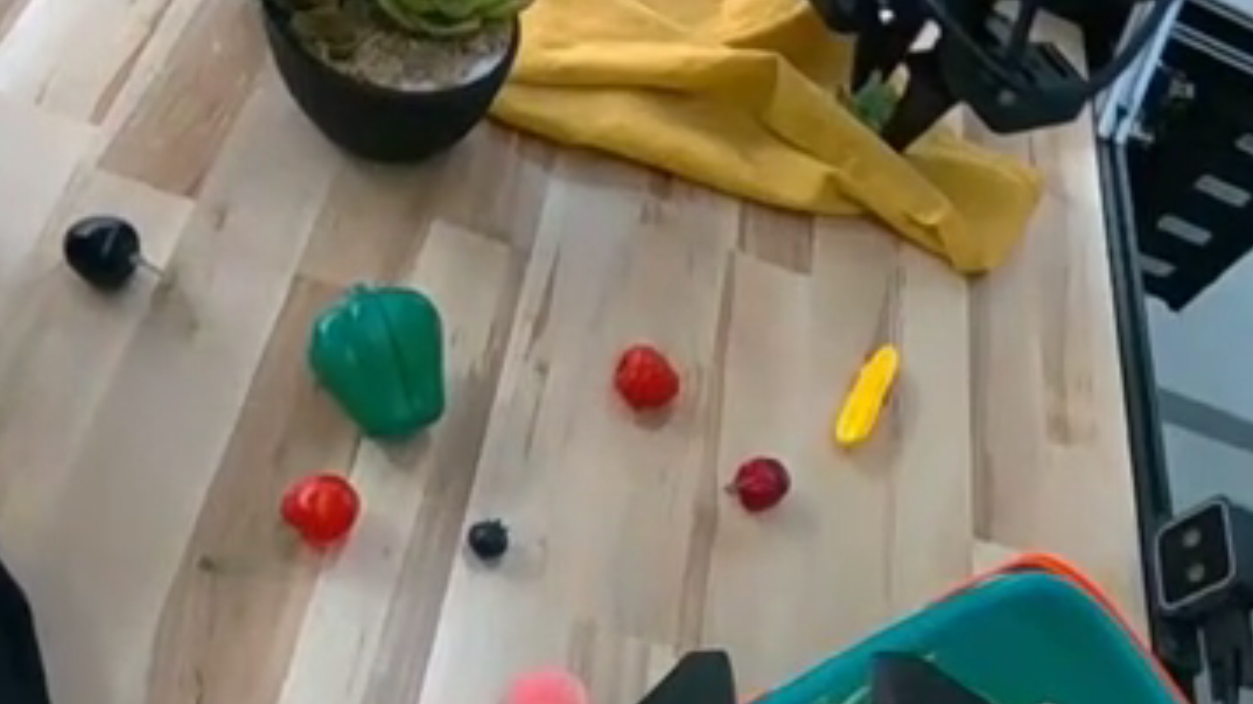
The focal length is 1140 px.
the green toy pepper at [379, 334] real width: 47 millimeters.
